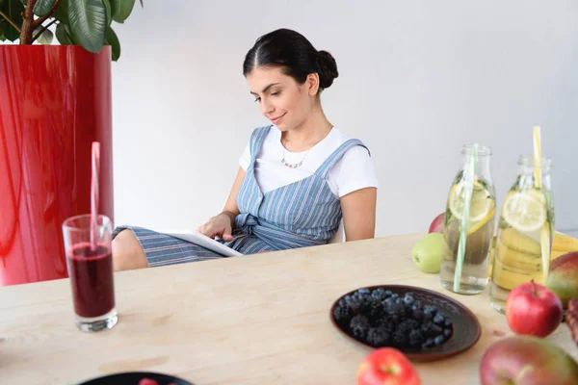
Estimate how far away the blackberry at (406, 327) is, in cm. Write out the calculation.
Opposite edges: (396, 326), (419, 325)
Physical size ≈ 3.5 cm
Apparent size = √((419 - 396)² + (326 - 325)²) = 23 px
Focal length ≈ 520 px
Depth = focal length · physical size / apparent size = 520 · 3.5 / 23 = 79.1 cm
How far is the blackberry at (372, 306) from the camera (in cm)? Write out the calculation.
Opposite edges: (371, 297), (371, 317)
Physical size ≈ 3.3 cm
Apparent size = 317 - 297 = 20 px
Depth = focal length · physical size / apparent size = 520 · 3.3 / 20 = 85.8 cm
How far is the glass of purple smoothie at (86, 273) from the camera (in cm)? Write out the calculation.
Opposite edges: (86, 214), (93, 331)
Physical size ≈ 18.1 cm
Apparent size = √((93 - 86)² + (331 - 214)²) = 117 px
Depth = focal length · physical size / apparent size = 520 · 18.1 / 117 = 80.4 cm
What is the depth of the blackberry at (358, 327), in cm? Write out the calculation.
Opposite edges: (360, 314), (360, 337)
Physical size ≈ 3.5 cm
Apparent size = 337 - 314 = 23 px
Depth = focal length · physical size / apparent size = 520 · 3.5 / 23 = 79.1 cm
